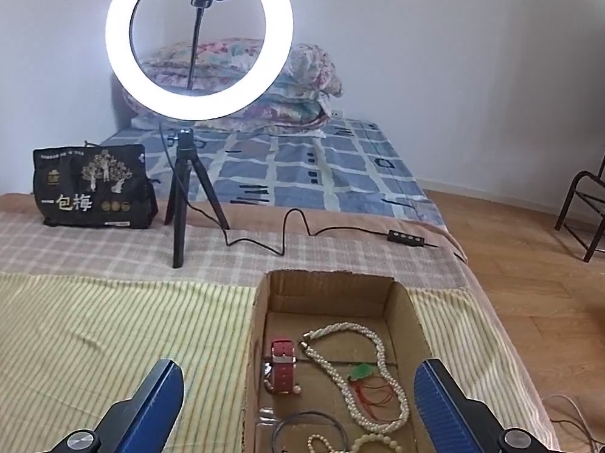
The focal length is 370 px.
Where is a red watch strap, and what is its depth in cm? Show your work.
Location: (283, 375)
Endpoints: (276, 338), (282, 394)
Span in the image = √((282 − 276)² + (394 − 338)²) = 56 px
True span ≈ 5.3 cm
Distance from the camera = focal length × true span / span in the image = 370 × 5.3 / 56 = 35.0 cm
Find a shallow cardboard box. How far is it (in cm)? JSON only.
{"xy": [404, 314], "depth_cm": 42.0}
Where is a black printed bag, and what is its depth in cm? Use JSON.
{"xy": [91, 190], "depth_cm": 57.0}
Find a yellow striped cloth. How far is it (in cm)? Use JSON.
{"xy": [64, 348], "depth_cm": 37.5}
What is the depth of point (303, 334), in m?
0.44
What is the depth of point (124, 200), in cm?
58.4
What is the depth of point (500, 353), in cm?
43.4
